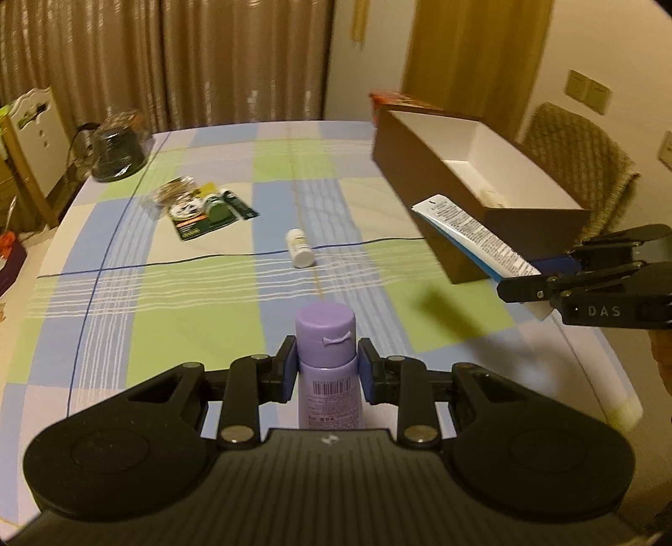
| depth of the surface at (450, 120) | 544 mm. |
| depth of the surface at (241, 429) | 62 mm. |
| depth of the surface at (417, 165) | 412 mm. |
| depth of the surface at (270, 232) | 404 mm. |
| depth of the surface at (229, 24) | 1062 mm. |
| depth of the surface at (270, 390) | 98 mm. |
